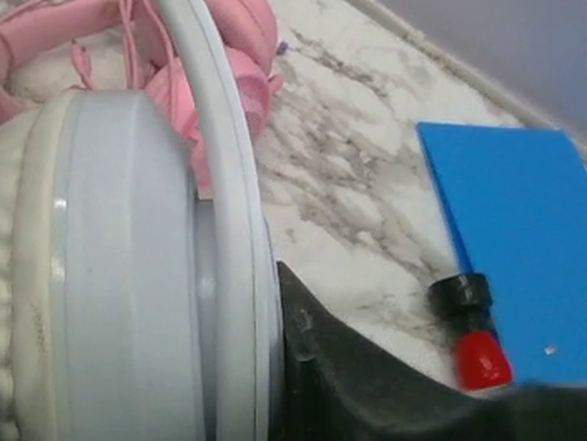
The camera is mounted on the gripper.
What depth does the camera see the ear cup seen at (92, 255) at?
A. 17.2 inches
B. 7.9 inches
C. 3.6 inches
C. 3.6 inches
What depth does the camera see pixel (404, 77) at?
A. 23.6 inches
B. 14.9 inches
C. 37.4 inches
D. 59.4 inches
A. 23.6 inches
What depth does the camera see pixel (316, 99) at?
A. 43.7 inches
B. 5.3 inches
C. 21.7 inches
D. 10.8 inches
C. 21.7 inches
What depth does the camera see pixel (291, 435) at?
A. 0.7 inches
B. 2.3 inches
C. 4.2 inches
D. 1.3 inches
C. 4.2 inches
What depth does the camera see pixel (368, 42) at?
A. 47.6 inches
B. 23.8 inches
B. 23.8 inches
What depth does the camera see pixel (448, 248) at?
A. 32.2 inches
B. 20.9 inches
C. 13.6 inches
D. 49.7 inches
B. 20.9 inches
